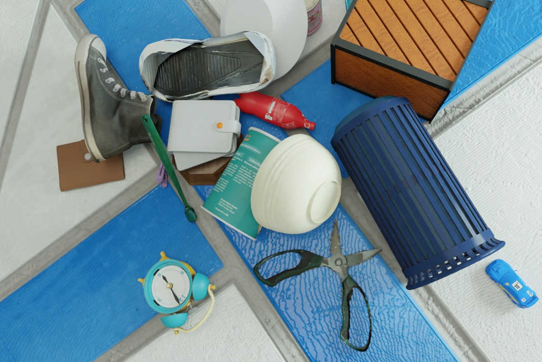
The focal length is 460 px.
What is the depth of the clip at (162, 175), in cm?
78.5
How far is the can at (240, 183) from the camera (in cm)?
71.1
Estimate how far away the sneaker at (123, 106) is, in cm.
78.9
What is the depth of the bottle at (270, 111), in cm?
75.7
